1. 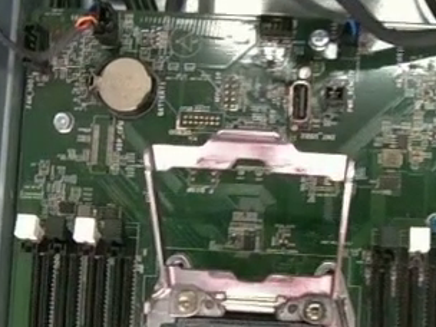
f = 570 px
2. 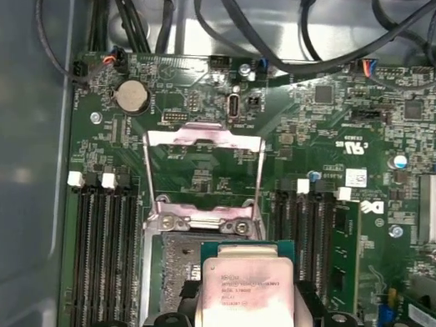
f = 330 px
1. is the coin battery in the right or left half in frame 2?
left
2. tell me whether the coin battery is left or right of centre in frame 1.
left
